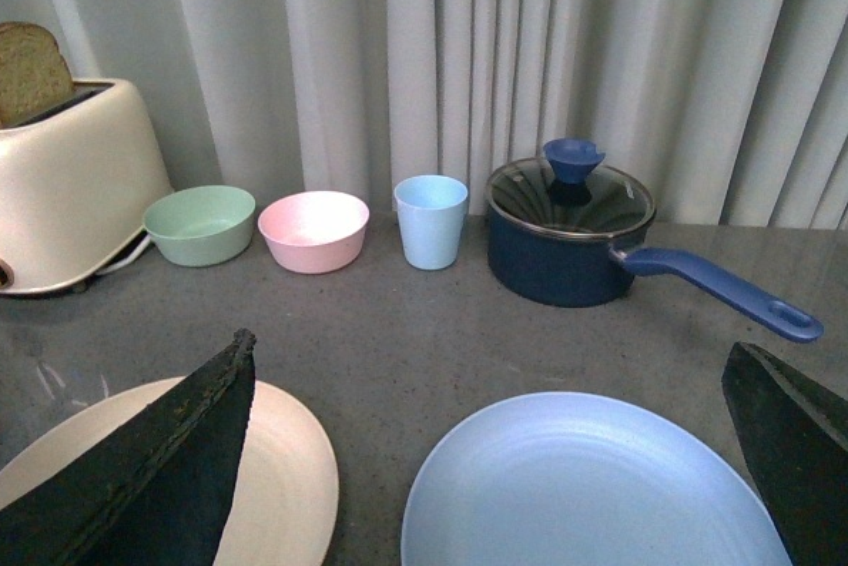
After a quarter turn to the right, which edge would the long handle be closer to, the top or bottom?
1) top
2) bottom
2
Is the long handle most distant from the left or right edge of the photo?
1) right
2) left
2
